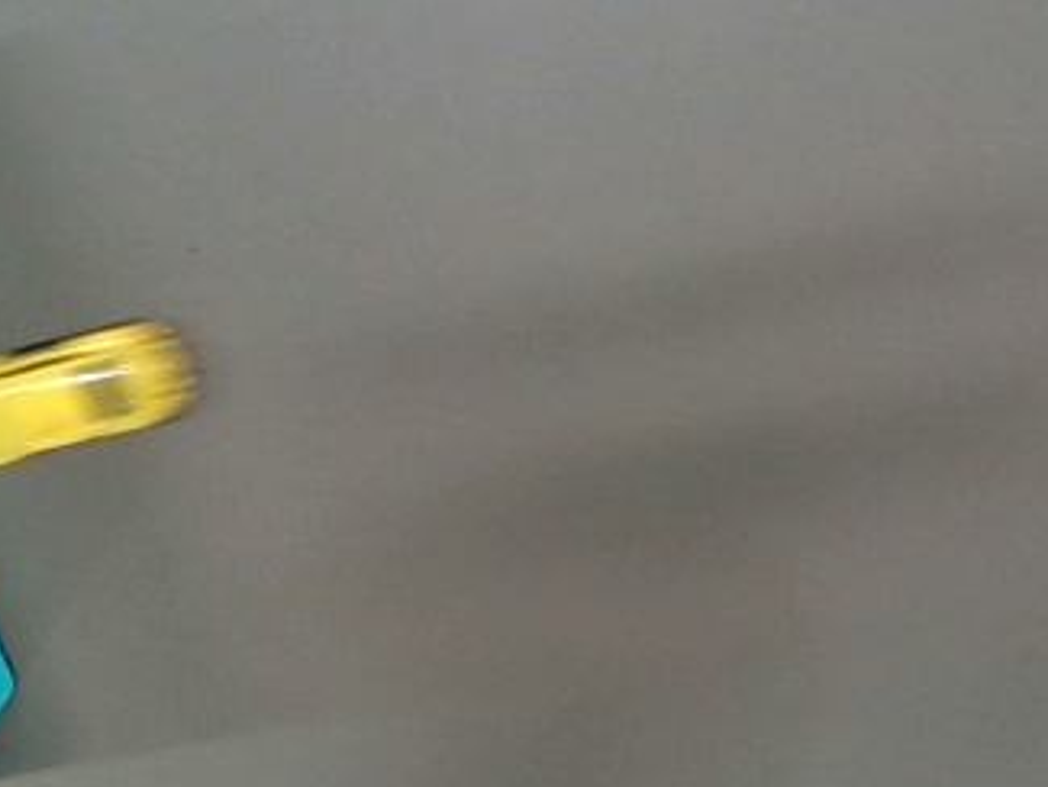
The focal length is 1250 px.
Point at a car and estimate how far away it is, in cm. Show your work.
Location: (59, 398)
Edge pixels: (44, 347), (70, 446)
Apparent size = sqrt((70 - 44)^2 + (446 - 347)^2) = 102 px
True size: about 4.5 cm
Distance = focal length * true size / apparent size = 1250 * 4.5 / 102 = 55.1 cm
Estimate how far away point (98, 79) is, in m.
0.512
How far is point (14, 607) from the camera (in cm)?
58.4
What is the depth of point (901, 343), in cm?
53.2
